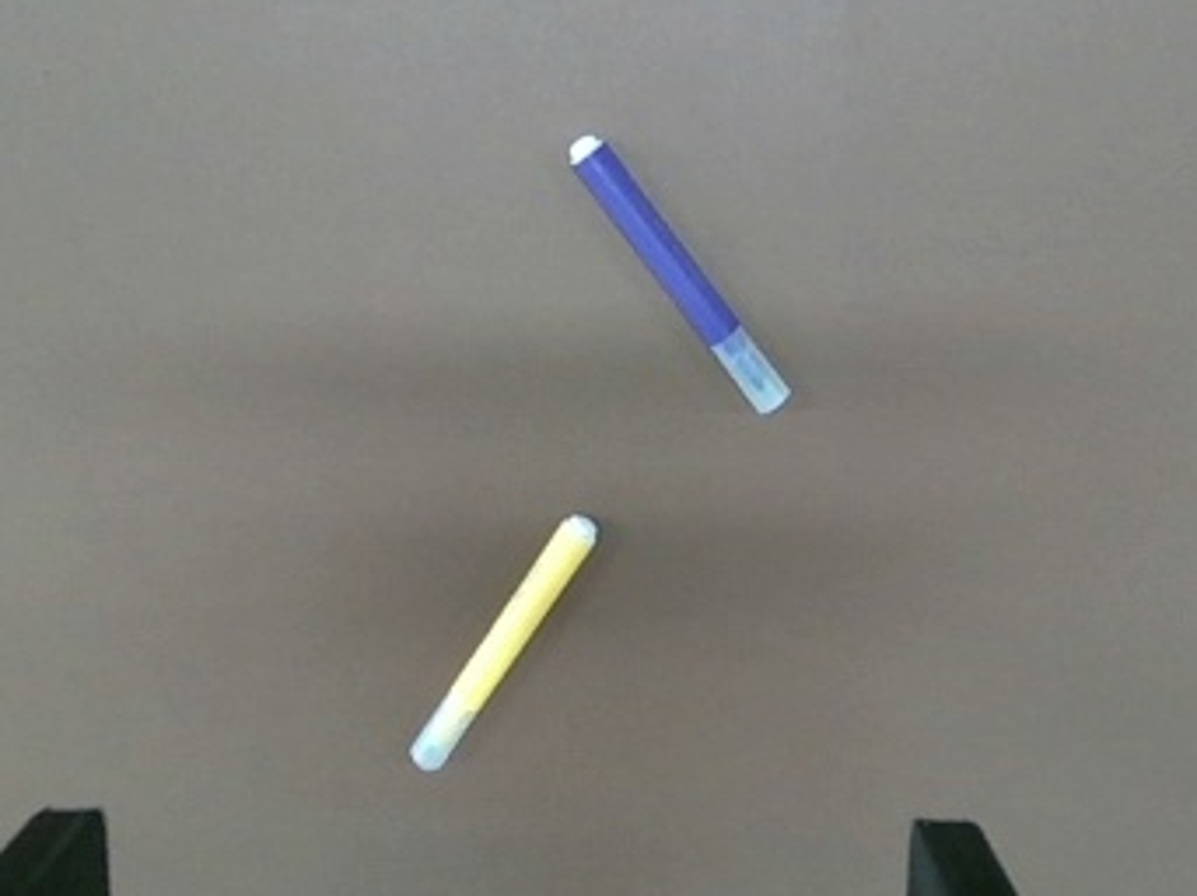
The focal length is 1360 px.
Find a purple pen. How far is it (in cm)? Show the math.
Location: (600, 166)
Endpoints: (577, 139), (778, 408)
Apparent size = √((778 - 577)² + (408 - 139)²) = 336 px
Physical size ≈ 13.6 cm
Distance = focal length × physical size / apparent size = 1360 × 13.6 / 336 = 55.0 cm
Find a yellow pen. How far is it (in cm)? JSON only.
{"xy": [568, 547], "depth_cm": 56.3}
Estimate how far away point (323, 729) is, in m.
0.598
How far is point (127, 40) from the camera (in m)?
0.537
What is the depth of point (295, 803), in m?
0.606
